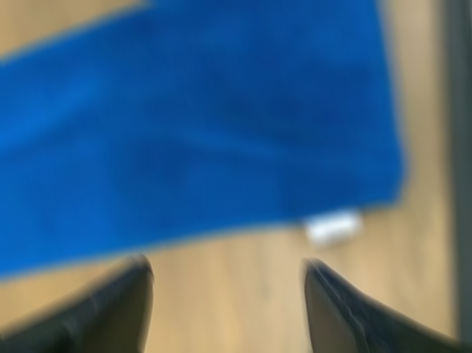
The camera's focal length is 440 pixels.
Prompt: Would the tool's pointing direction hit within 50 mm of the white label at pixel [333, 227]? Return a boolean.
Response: false

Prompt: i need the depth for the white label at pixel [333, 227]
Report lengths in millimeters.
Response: about 250 mm

